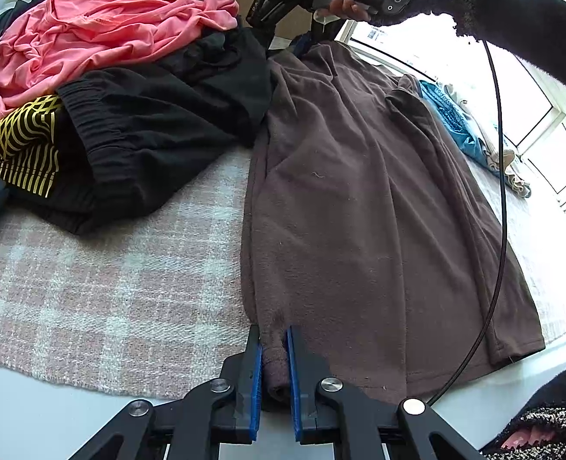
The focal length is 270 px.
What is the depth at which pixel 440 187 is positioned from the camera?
0.841ft

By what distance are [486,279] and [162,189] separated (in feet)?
0.900

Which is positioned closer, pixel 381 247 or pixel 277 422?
pixel 277 422

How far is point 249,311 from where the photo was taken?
13.0 cm

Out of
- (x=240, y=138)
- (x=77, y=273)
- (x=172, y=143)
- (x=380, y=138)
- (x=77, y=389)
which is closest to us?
(x=77, y=389)

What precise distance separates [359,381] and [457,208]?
0.214m

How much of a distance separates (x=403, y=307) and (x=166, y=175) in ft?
0.537

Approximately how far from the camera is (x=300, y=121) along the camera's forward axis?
0.719 ft

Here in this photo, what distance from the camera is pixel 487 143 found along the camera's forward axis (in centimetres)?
37.4

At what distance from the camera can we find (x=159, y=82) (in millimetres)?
159

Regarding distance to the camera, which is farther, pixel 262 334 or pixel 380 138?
pixel 380 138

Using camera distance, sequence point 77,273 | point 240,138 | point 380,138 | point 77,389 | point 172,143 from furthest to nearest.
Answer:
point 380,138, point 240,138, point 172,143, point 77,273, point 77,389

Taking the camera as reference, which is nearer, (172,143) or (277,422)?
(277,422)

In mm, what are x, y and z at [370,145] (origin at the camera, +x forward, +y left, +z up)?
(222, -78, 77)

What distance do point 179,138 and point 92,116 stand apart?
0.202 feet

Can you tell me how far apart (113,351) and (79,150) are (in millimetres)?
126

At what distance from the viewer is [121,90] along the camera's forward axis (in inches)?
5.66

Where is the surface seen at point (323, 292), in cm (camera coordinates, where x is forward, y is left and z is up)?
(13.7, -2.2, -3.3)

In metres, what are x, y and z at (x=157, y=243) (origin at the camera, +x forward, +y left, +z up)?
(0.140, 0.072, -0.006)

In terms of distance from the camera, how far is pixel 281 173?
178mm

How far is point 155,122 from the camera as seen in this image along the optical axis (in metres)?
0.145

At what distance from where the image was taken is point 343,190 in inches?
7.01

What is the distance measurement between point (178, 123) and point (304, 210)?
0.328 ft
